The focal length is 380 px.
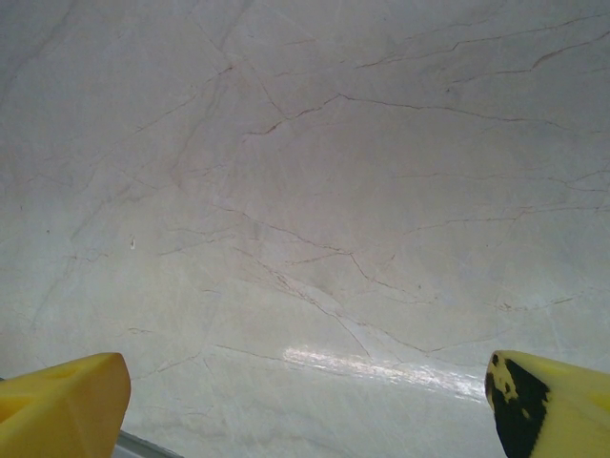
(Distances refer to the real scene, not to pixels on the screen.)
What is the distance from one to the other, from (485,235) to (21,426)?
0.566 ft

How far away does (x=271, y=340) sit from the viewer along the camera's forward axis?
23.6 centimetres

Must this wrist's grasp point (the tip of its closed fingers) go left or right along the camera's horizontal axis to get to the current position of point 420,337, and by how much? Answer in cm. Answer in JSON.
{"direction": "right", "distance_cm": 5.9}

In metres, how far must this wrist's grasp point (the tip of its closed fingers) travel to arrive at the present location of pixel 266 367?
0.156

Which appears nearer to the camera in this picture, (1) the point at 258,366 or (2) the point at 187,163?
(1) the point at 258,366

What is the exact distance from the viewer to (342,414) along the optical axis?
0.211 meters

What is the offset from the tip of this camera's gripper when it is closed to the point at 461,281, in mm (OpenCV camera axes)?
(75, -11, 83)

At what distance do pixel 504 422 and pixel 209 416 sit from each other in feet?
0.760

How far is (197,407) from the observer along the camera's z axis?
27.3cm

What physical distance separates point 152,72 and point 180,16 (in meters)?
0.046

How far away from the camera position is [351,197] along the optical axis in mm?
203

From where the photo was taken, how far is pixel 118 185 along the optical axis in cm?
30.9

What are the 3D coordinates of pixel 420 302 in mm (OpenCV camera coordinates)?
(60, 36, 186)

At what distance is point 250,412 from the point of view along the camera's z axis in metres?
0.247

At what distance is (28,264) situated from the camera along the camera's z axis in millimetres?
398

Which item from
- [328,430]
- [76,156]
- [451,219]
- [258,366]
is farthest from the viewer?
[76,156]

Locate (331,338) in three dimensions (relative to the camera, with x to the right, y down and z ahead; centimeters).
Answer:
(1.8, 6.2, 21.3)

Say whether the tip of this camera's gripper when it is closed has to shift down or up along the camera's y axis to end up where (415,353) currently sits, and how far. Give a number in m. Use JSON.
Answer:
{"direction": "down", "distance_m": 0.027}

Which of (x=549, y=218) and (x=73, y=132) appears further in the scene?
(x=73, y=132)

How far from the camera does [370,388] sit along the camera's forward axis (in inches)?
7.97

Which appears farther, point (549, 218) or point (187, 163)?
point (187, 163)

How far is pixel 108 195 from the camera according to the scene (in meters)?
0.318

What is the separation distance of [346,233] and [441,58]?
0.320 ft

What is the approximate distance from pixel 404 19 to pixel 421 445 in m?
0.214

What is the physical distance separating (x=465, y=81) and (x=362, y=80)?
2.02 inches

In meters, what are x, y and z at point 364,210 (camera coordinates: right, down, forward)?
(0.034, -0.011, 0.200)

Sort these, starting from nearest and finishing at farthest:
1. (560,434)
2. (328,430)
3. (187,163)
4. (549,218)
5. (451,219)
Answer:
1. (560,434)
2. (549,218)
3. (451,219)
4. (328,430)
5. (187,163)
